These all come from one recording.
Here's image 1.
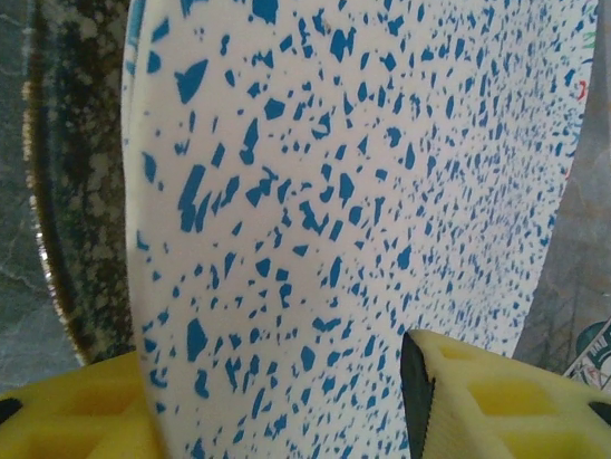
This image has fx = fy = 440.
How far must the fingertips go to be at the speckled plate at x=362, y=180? approx. 45 mm
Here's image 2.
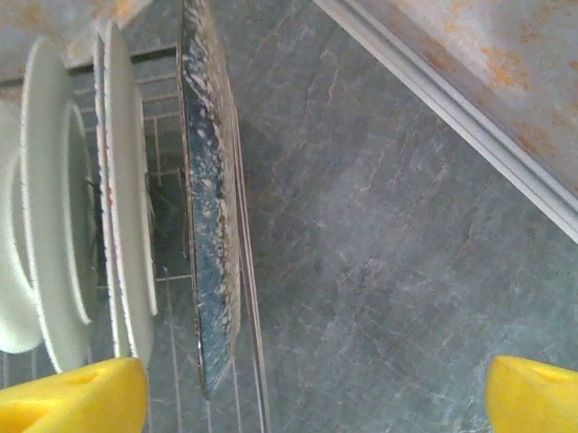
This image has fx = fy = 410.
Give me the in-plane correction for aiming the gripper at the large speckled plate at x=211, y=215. left by 43 mm; up by 1 mm
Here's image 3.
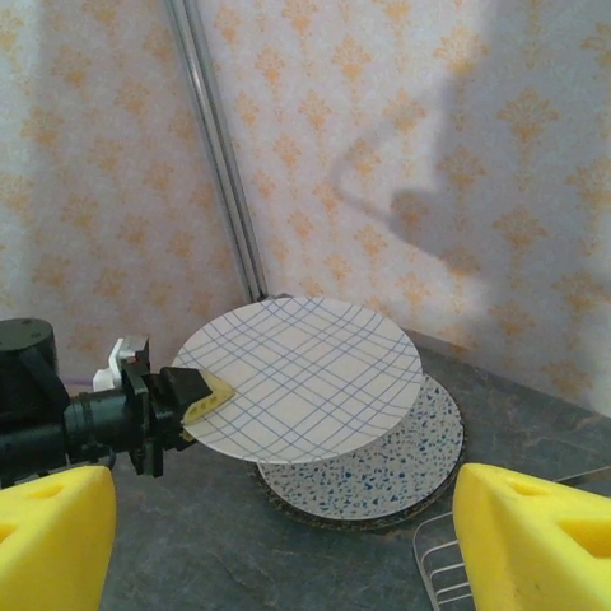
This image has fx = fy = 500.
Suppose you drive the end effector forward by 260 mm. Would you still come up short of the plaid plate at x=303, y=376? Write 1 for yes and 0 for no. 1
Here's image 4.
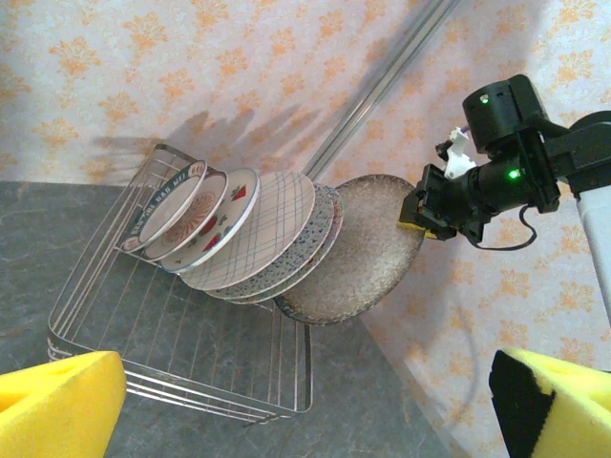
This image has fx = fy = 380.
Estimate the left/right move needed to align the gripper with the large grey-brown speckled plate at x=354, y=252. right by 67 mm
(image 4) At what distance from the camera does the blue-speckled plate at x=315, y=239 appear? approx. 524 mm
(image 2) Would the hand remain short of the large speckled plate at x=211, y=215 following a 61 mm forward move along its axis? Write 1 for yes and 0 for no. 1
